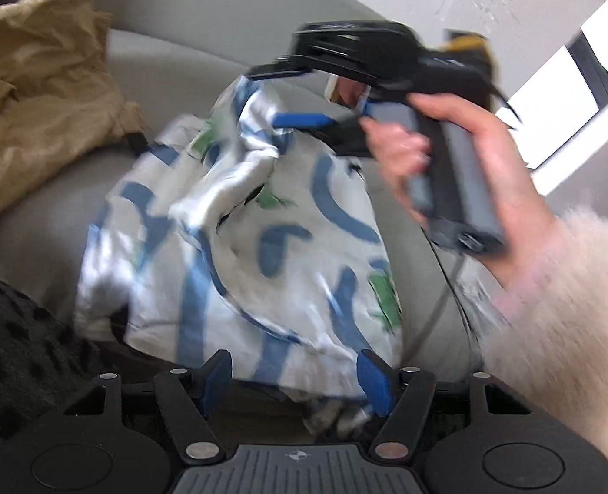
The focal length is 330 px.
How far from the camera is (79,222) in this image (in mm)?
198

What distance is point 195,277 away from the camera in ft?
0.73

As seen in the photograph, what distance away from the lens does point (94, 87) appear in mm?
284

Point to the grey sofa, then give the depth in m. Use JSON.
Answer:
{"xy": [190, 56], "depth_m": 0.488}

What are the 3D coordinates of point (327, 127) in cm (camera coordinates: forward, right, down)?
(23.8, 1.8, -9.3)

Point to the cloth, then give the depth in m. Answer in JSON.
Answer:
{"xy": [246, 243], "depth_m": 0.265}

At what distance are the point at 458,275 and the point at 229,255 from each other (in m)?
0.34

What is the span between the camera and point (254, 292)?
0.779 ft

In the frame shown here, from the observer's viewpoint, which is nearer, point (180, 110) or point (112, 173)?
point (112, 173)

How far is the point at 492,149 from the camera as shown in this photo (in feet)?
0.52

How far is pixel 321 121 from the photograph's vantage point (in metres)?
0.24

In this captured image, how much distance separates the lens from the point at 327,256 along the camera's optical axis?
29.9 centimetres

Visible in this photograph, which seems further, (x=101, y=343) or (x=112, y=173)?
(x=112, y=173)

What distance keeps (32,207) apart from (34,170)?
0.03 m

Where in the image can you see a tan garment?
[21,90]

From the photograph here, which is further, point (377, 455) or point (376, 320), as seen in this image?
point (376, 320)

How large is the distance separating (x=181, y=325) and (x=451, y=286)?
342 mm

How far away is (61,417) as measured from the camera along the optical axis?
56 millimetres

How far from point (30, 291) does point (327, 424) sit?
0.853 ft

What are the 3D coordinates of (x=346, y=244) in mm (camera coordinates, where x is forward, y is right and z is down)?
(324, 42, -2)
